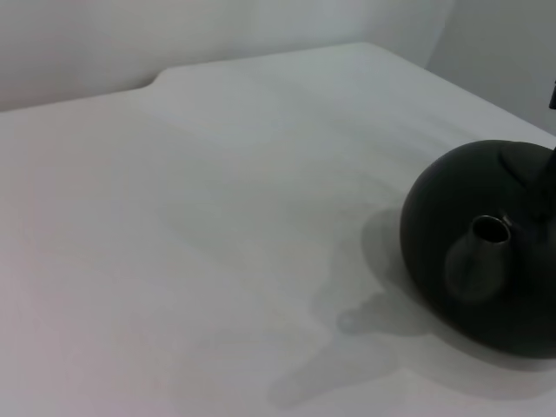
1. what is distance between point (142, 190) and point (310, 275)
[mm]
roughly 120 mm
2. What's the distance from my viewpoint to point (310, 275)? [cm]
It's roughly 31.1 cm from the lens.
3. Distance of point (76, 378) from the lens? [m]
About 0.220 m.
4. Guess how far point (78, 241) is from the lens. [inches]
Maybe 11.2 in.
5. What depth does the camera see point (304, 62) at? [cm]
About 63.0 cm from the camera.
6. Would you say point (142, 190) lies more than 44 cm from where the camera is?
No.
